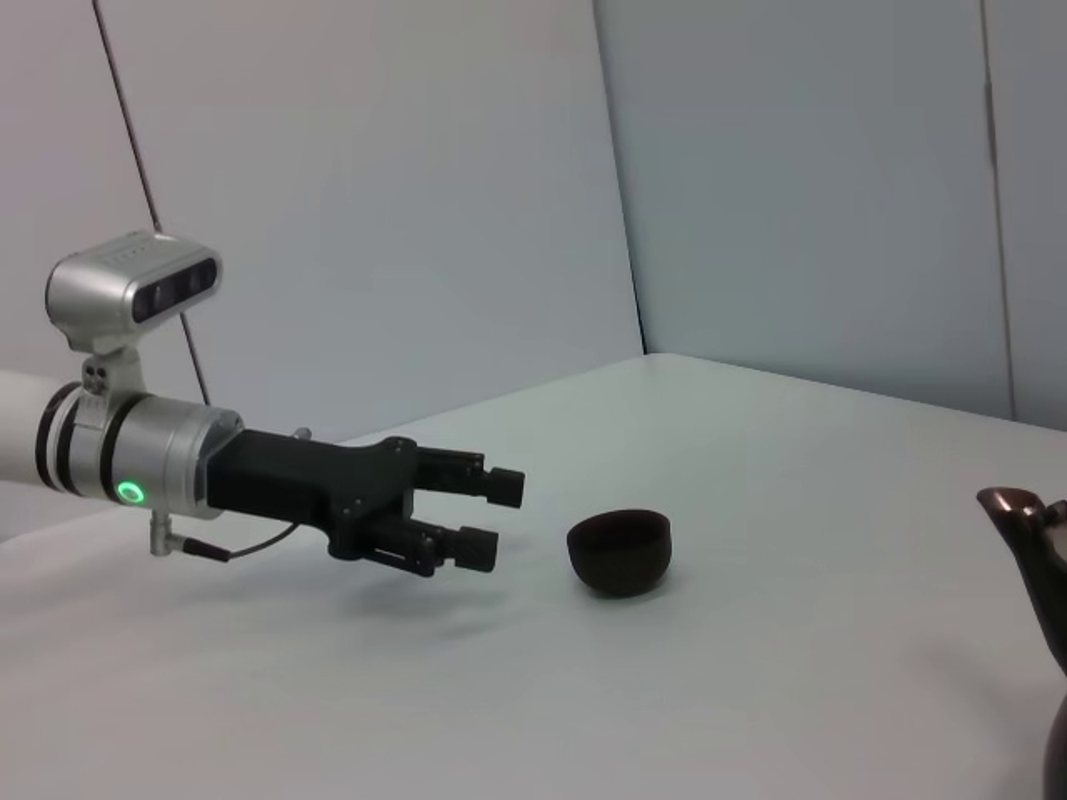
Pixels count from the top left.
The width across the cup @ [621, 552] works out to 4.9 cm.
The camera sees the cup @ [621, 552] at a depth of 46.7 cm.
